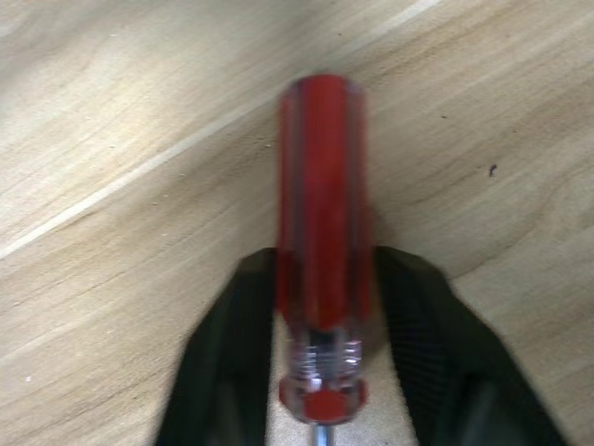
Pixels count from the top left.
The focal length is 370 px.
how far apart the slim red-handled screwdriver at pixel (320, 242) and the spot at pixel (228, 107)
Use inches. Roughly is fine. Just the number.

2

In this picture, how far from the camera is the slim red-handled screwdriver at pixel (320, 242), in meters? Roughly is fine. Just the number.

0.09

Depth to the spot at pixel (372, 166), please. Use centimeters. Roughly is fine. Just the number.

11

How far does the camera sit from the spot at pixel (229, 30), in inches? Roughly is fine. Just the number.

4

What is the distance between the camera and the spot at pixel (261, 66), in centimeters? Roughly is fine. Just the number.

11

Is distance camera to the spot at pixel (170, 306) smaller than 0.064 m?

No.

